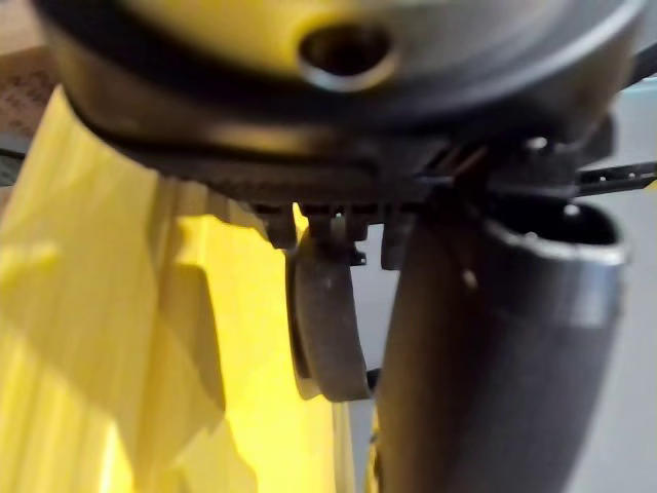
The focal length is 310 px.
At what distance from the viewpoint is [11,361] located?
70 mm

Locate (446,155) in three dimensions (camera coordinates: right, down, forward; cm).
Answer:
(1.8, -1.9, 5.3)

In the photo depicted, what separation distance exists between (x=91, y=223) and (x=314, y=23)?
84mm

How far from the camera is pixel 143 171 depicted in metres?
0.094

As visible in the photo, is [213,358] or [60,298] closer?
[60,298]

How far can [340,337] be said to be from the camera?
181mm

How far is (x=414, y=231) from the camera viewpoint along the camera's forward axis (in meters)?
0.065

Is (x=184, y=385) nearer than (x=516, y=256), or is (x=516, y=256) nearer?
(x=516, y=256)

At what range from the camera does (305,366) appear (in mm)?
201

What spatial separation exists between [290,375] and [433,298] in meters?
0.141

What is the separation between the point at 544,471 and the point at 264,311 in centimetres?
12.2

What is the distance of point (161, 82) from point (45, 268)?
0.070 m

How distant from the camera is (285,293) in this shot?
180mm

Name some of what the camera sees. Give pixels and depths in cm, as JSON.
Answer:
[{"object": "housing", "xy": [330, 308], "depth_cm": 17.7}]

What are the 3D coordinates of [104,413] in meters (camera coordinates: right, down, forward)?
(-0.052, 0.033, 0.067)

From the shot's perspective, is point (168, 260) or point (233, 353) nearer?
point (168, 260)

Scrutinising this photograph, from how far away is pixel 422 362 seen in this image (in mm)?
60

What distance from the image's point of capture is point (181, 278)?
0.087 metres
